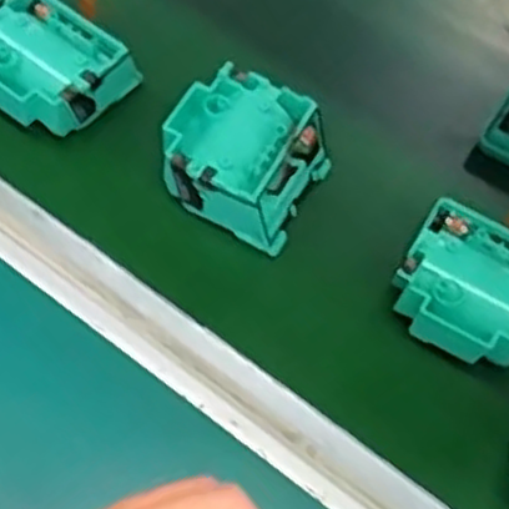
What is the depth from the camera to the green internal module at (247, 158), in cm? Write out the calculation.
Edges: (179, 99), (322, 180)
True span across the view ≈ 8.7 cm
Span in the image = √((322 - 179)² + (180 - 99)²) = 164 px
Focal length ≈ 880 px
Distance = focal length · true span / span in the image = 880 · 8.7 / 164 = 46.7 cm
